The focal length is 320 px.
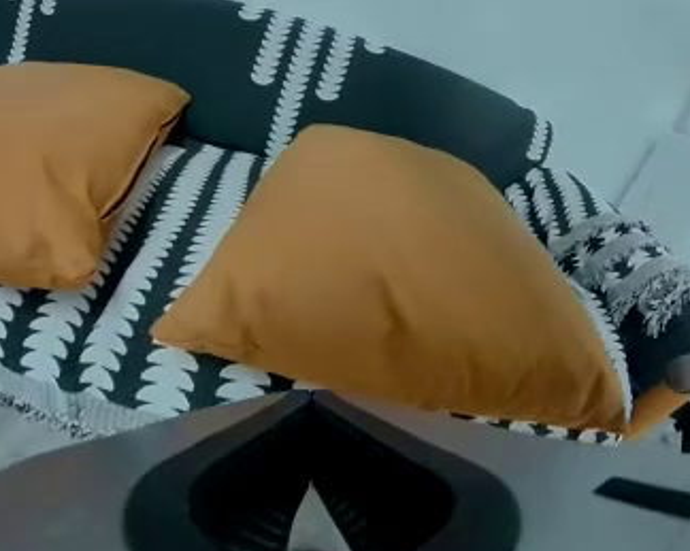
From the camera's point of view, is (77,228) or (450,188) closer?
(77,228)

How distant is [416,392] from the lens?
22.9 centimetres

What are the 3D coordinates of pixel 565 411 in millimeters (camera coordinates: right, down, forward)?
(190, 119, 247)

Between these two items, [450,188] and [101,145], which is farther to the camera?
[450,188]

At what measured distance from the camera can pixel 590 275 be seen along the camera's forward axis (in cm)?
52.8

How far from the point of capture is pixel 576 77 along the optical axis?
0.66 meters

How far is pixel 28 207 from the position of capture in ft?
0.52

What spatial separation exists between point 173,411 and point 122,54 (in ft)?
2.19

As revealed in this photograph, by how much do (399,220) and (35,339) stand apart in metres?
0.33

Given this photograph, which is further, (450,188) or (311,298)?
(450,188)

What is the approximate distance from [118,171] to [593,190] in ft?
2.83

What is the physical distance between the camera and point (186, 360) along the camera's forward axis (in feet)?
0.82

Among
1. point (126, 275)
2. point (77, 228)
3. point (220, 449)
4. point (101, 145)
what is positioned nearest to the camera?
point (220, 449)

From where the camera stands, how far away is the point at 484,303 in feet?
0.78

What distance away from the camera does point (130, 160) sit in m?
0.27

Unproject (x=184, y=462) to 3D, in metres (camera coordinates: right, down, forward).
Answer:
(-0.035, 0.044, 0.063)

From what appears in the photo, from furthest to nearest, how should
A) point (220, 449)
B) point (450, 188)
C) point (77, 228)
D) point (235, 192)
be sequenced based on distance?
point (235, 192)
point (450, 188)
point (77, 228)
point (220, 449)

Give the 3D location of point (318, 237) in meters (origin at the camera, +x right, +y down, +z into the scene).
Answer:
(-0.019, -0.027, 0.225)

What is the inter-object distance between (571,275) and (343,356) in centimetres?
56.3

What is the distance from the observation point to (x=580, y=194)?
1.995ft

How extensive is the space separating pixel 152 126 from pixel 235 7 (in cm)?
36.1

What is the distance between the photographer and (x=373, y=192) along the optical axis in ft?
0.97

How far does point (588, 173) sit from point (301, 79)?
0.89m
